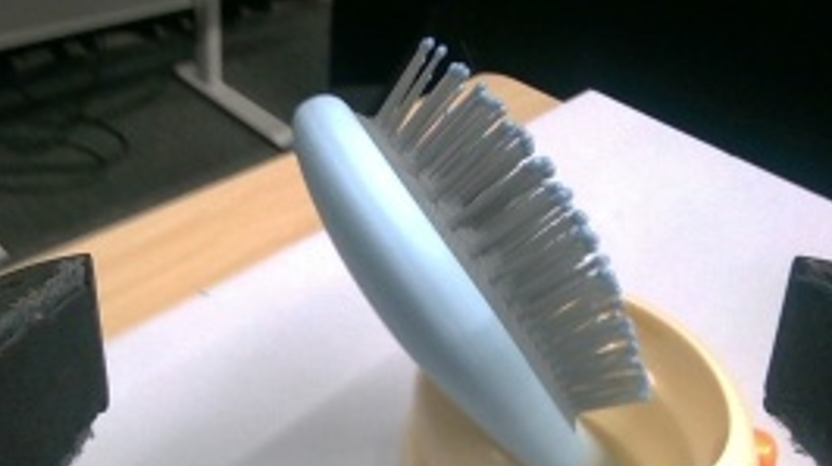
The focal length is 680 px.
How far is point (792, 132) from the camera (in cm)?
72.6
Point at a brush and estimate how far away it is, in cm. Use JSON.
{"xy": [461, 233], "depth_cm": 11.5}
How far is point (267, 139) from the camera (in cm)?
167.4
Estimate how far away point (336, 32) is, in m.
1.586
